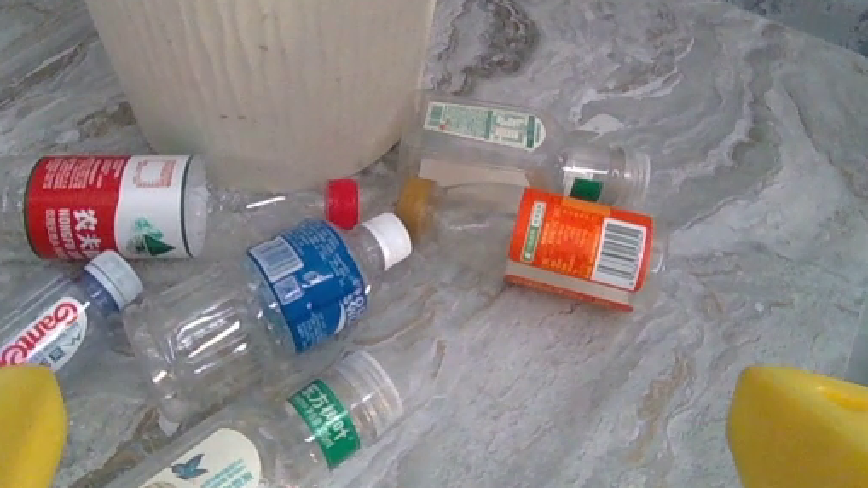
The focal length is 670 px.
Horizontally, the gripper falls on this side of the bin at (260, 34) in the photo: right
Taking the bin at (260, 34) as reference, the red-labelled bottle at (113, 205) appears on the left side in the photo.
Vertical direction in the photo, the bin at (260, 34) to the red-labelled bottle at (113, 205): down.
